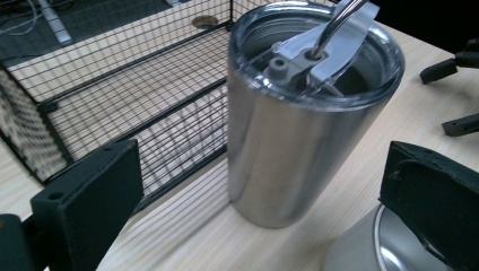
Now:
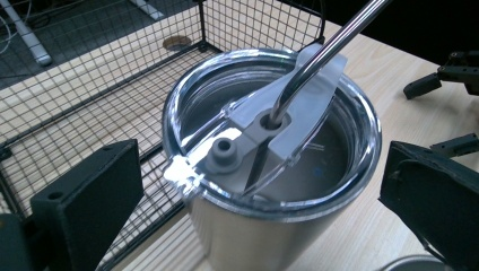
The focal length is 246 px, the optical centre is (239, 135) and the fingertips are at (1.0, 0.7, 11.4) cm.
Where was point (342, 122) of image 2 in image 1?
[370, 64]
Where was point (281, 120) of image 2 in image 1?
[321, 55]
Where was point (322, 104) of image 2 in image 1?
[355, 45]
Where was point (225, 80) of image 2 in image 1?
[272, 28]
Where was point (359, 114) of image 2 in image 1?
[386, 54]
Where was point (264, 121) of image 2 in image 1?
[307, 55]
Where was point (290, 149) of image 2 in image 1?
[329, 74]
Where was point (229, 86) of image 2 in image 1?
[275, 33]
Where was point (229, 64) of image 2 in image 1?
[277, 14]
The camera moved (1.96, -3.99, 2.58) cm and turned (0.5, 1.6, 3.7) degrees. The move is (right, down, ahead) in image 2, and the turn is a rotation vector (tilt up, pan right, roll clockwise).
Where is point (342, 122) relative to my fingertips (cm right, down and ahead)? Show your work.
In image 1: (370, 64)
Lens distortion: small
Corrected for the turn = (370, 64) rotated by (-0.5, -1.6, -3.7) degrees = (356, 59)
Disparity in y = 59 - 122 = -63 px
Pixels from centre = 59 - 135 = -76 px
Depth = (focal length * move down - pixels from centre * move ahead) / disparity = (246 * (-3.99) - (-76) * 2.58) / (-63) = (-981.54 - (-196.08)) / (-63) = -785.46 / (-63) = 12.5 cm
Right of the camera = (x - centre x) * depth / focal length = (342 - 239) * 12.5 / 246 = 5.2 cm
Down from the camera = (y - centre y) * depth / focal length = (122 - 135) * 12.5 / 246 = -0.7 cm
Offset = (right, down, depth) - fingertips = (5.2, -0.7, 12.5) - (1.0, 0.7, 11.4) = (4.2, -1.4, 1.1) cm
Between the fingers? no
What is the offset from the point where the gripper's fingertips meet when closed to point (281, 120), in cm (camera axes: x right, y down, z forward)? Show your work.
In image 1: (321, 55)
Lens distortion: small
Corrected for the turn = (321, 55) rotated by (-0.5, -1.6, -3.7) degrees = (308, 53)
Disparity in y = 53 - 120 = -67 px
Pixels from centre = 53 - 135 = -82 px
Depth = (focal length * move down - pixels from centre * move ahead) / disparity = (246 * (-3.99) - (-82) * 2.58) / (-67) = (-981.54 - (-211.56)) / (-67) = -769.98 / (-67) = 11.5 cm
Right of the camera = (x - centre x) * depth / focal length = (281 - 239) * 11.5 / 246 = 2.0 cm
Down from the camera = (y - centre y) * depth / focal length = (120 - 135) * 11.5 / 246 = -0.7 cm
Offset = (right, down, depth) - fingertips = (2.0, -0.7, 11.5) - (1.0, 0.7, 11.4) = (1.0, -1.4, 0.1) cm
Between the fingers? maybe
